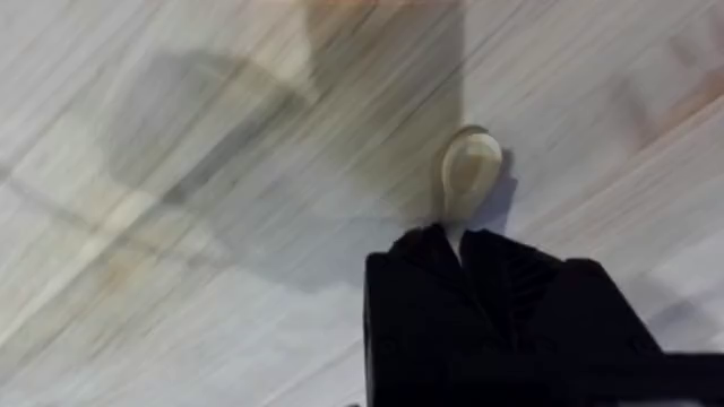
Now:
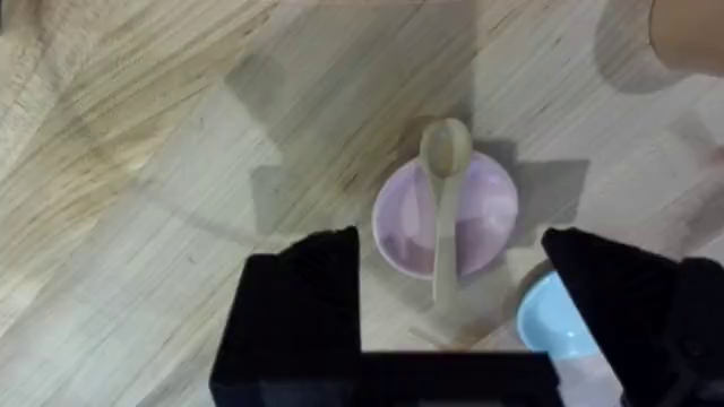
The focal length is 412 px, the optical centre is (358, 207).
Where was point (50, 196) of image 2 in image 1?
out of view
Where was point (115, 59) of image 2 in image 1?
out of view
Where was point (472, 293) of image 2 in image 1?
out of view
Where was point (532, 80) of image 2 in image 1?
out of view
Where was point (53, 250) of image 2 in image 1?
out of view
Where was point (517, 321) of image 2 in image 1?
out of view
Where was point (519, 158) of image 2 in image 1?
out of view
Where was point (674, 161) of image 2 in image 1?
out of view
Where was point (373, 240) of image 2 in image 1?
out of view
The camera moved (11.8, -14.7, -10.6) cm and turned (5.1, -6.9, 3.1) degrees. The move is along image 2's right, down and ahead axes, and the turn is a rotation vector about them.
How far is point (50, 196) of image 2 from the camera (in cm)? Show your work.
Match in image 1: out of view, so can't triangulate
Depth by eye ≈ 21.1 cm
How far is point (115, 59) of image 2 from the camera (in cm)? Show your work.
Match in image 1: out of view, so can't triangulate
Depth by eye ≈ 18.5 cm
